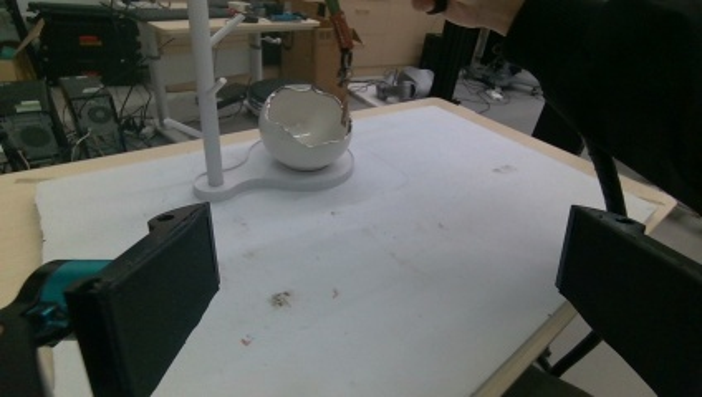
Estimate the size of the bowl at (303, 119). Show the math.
Real size ~ 13.2 cm
Opposite edges: (259, 127), (350, 127)
Size in the image = 350 - 259 = 91 px
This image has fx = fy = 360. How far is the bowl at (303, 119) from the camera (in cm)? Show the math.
Distance from the camera = focal length * real size / size in the image = 360 * 13.2 / 91 = 52.2 cm
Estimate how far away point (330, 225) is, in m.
0.46
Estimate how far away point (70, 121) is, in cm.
167.7
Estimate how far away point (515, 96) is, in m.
3.44
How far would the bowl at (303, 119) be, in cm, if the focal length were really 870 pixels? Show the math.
Distance from the camera = focal length * real size / size in the image = 870 * 13.2 / 91 = 126.2 cm
